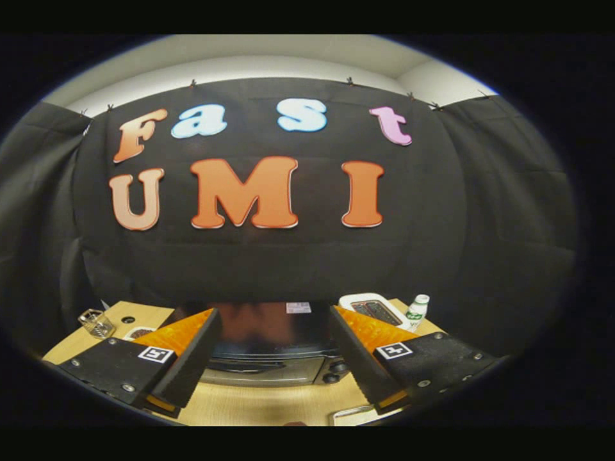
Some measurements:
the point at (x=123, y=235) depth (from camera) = 23 inches
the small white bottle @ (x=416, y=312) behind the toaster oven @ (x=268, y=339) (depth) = 5 inches
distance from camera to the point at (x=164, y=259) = 24 inches
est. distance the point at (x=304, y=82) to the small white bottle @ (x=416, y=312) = 37 inches
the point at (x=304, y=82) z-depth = 25 inches
